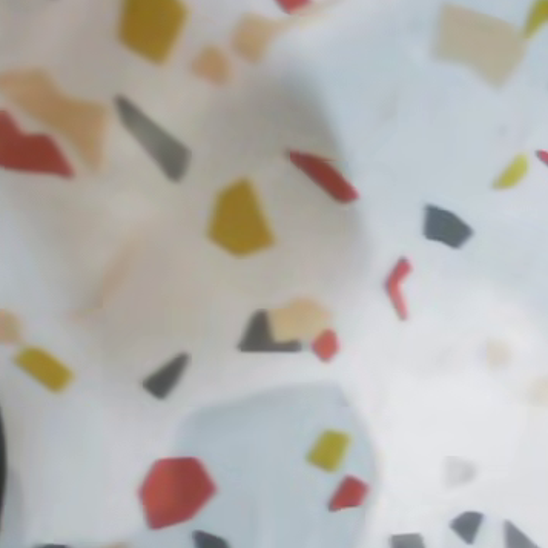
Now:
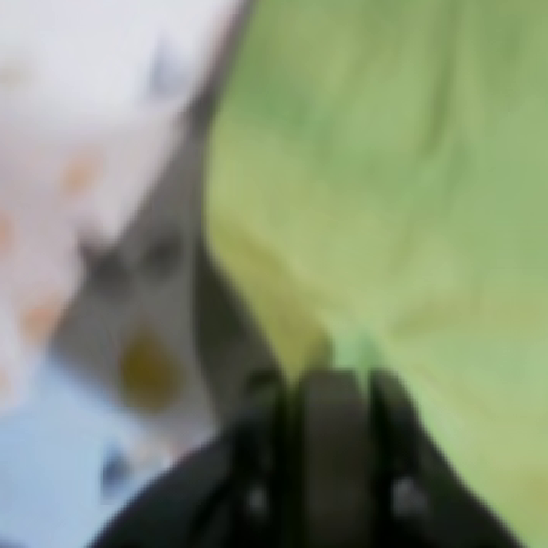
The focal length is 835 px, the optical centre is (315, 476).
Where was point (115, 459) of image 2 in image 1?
out of view
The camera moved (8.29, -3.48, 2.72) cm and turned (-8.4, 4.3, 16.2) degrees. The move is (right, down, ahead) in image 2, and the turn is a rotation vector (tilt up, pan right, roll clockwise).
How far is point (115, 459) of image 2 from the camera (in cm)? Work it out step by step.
In image 1: out of view, so can't triangulate
Depth by eye: about 15.1 cm
